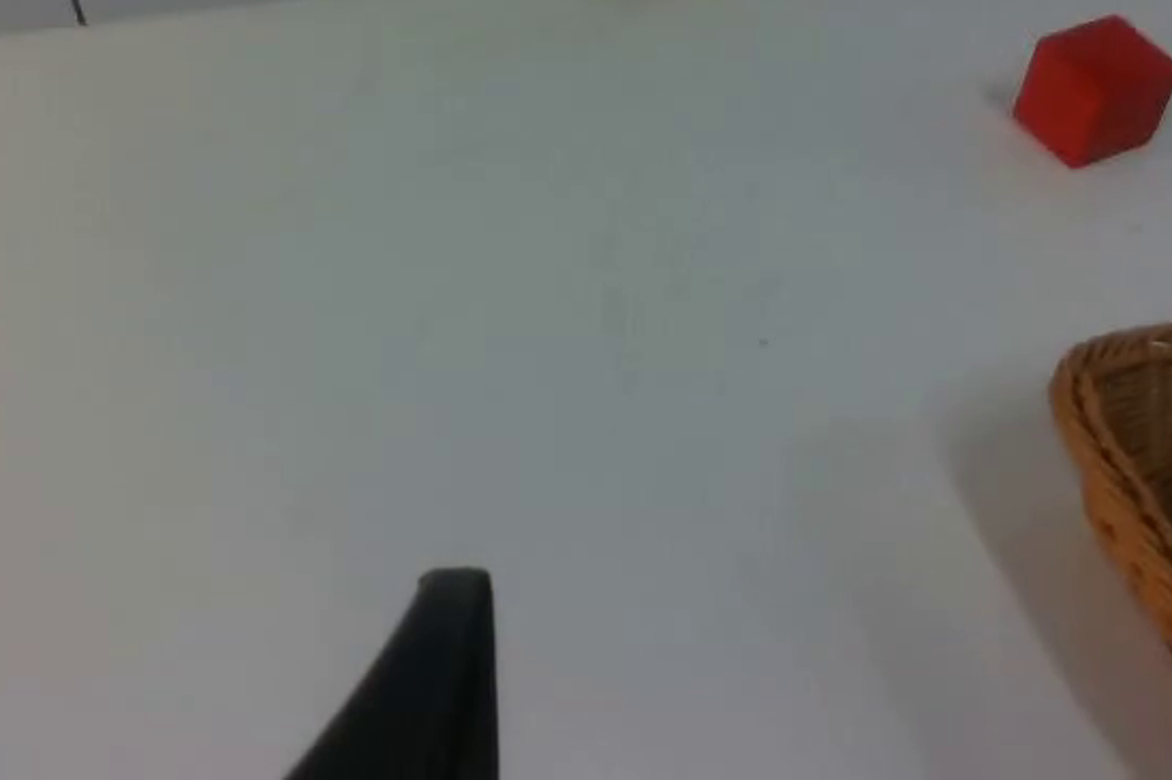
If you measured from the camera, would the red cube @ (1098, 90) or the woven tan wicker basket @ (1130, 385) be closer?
The woven tan wicker basket, by the look of it.

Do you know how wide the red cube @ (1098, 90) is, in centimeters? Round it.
roughly 8 cm

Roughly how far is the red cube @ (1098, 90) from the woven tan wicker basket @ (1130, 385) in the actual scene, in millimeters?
I get 184 mm.

